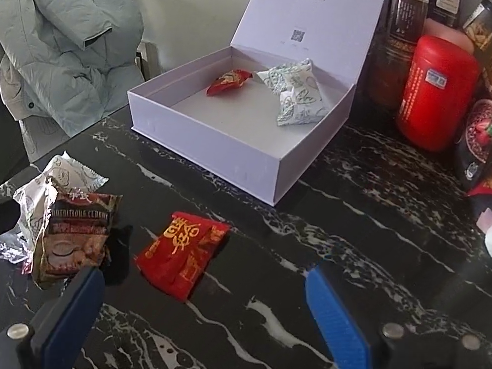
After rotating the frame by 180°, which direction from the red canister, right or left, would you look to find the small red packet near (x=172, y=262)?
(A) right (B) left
(A) right
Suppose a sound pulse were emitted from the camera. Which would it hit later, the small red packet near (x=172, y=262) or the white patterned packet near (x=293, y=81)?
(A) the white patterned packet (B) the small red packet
(A) the white patterned packet
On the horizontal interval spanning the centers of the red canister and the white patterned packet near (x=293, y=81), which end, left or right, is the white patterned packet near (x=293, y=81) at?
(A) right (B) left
(B) left
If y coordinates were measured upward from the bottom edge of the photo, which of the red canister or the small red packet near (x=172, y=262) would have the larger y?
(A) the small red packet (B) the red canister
(B) the red canister
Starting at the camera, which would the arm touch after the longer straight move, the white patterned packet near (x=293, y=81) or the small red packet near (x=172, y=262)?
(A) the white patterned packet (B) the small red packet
(A) the white patterned packet
